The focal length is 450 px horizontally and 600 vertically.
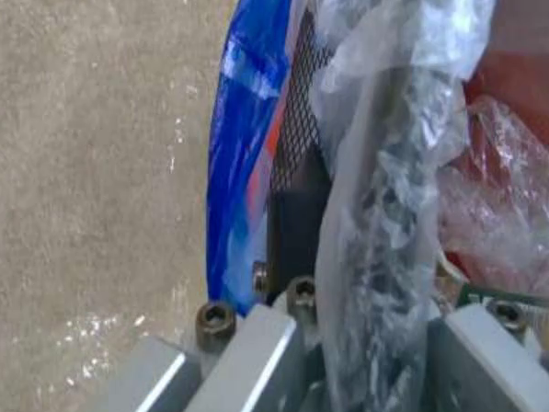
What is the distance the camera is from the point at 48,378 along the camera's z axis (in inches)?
15.61

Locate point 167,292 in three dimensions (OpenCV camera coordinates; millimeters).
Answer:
(-104, 63, 441)

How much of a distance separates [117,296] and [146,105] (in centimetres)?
14.1

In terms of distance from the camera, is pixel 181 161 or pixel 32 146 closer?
pixel 32 146

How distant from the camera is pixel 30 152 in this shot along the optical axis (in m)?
0.402

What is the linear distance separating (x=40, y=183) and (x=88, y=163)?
0.043 metres

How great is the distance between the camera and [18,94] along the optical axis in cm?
40.1

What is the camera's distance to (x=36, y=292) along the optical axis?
1.302 ft

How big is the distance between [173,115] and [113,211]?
0.304ft

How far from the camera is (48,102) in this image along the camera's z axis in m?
0.410

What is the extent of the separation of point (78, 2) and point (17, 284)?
8.00 inches

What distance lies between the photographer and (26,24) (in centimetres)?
40.7

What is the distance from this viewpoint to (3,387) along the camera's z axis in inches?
15.06

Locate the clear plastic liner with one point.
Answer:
[396,127]

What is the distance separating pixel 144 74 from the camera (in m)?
0.446

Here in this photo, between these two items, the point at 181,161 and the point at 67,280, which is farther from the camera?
the point at 181,161

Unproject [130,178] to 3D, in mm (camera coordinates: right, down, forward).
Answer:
(-139, -20, 434)

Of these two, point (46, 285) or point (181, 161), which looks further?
point (181, 161)
